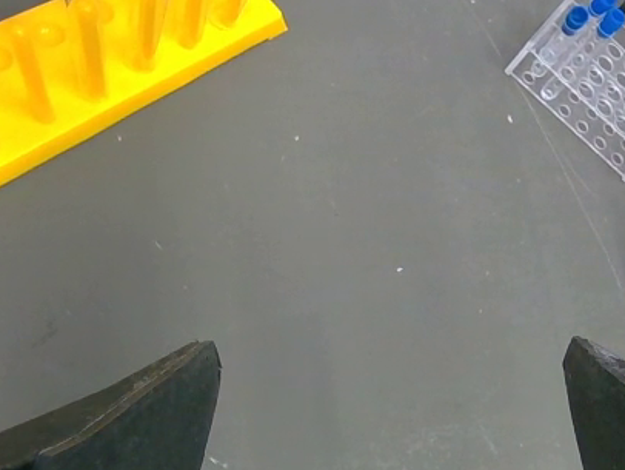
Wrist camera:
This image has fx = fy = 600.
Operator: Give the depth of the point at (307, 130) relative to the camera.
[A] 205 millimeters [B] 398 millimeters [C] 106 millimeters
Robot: [B] 398 millimeters
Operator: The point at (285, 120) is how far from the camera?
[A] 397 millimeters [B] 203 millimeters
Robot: [A] 397 millimeters
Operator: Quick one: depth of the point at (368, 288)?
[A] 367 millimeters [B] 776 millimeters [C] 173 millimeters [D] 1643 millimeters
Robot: [A] 367 millimeters
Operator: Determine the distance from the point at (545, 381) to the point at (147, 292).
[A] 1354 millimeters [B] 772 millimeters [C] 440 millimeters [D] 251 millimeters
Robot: [D] 251 millimeters
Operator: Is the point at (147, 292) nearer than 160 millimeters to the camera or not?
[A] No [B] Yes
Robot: [A] No
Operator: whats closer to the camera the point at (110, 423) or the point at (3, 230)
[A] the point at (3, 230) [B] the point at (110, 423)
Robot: [B] the point at (110, 423)
